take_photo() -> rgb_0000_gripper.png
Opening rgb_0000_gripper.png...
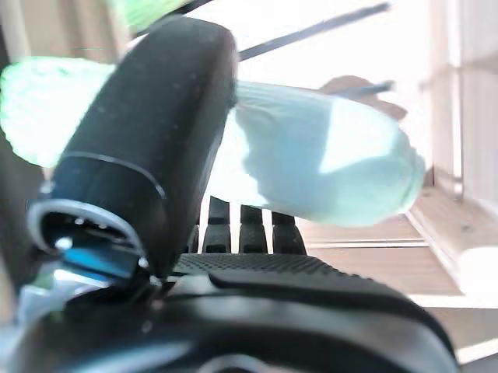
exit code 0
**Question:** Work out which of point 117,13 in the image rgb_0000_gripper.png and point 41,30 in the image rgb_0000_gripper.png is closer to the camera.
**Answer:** point 41,30 in the image rgb_0000_gripper.png

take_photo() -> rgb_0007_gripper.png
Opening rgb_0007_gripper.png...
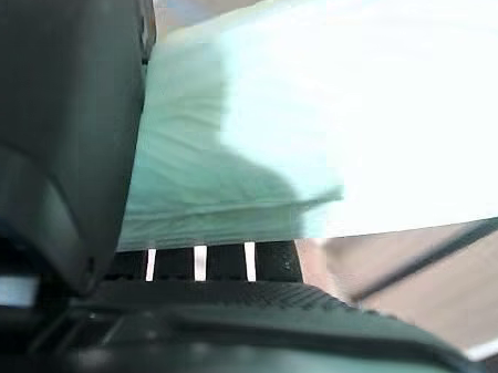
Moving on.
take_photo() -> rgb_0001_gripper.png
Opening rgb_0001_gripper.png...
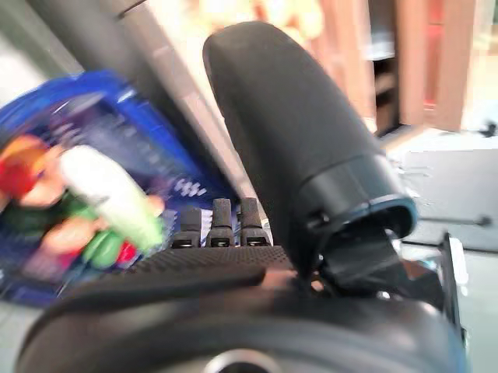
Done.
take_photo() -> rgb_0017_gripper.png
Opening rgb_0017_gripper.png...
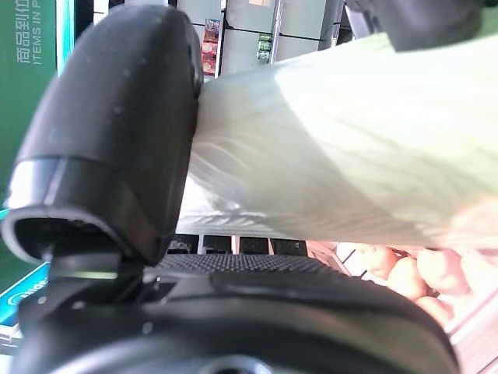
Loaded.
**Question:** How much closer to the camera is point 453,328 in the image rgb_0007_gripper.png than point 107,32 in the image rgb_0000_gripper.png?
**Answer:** 7.7 centimeters

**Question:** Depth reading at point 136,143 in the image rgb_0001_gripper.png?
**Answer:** approximately 47.1 centimeters

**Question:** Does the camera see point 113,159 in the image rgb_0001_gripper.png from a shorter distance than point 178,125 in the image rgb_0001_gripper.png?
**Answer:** no

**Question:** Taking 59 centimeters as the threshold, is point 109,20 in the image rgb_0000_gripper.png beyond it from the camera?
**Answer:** no

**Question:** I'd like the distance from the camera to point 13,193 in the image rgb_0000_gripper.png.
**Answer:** approximately 24.1 centimeters

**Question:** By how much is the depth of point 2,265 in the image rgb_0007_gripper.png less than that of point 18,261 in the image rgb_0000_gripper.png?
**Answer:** 19.3 centimeters

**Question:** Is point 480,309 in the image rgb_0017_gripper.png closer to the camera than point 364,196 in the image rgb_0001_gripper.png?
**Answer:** no

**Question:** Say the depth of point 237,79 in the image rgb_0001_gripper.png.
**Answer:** approximately 7.4 centimeters

